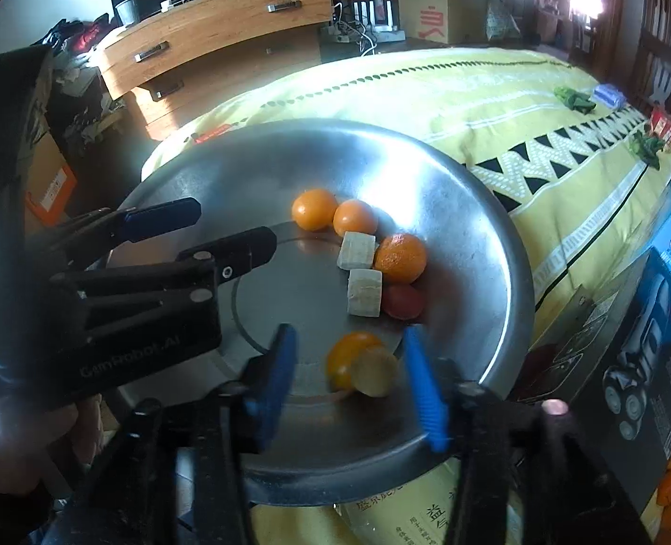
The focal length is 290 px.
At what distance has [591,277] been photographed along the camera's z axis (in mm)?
208

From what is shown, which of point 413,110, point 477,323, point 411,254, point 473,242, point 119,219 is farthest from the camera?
point 413,110

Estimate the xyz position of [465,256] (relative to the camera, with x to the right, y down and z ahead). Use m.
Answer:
(0.092, -0.011, 0.191)

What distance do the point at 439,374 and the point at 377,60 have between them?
668mm

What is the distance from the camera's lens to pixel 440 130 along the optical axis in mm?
351

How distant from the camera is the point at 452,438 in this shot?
0.214 feet

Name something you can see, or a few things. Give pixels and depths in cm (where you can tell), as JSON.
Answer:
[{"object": "black box", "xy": [635, 379]}, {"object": "wide steel bowl", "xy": [469, 190], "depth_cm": 19.1}, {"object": "small red fruit", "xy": [402, 301], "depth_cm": 20.2}]

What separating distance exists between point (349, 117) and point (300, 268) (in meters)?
0.266

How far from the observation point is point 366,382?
5.60 inches

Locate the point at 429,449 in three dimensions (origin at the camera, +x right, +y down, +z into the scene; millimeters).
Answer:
(35, 68, 92)

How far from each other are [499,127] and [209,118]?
1.534 ft

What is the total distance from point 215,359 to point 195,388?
1.59 inches

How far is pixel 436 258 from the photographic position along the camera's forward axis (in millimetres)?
216

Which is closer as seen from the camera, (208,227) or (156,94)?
(208,227)

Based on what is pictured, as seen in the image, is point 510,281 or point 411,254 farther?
point 411,254

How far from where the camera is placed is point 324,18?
702 millimetres

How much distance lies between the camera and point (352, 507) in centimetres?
11.4

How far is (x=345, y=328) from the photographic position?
8.27 inches
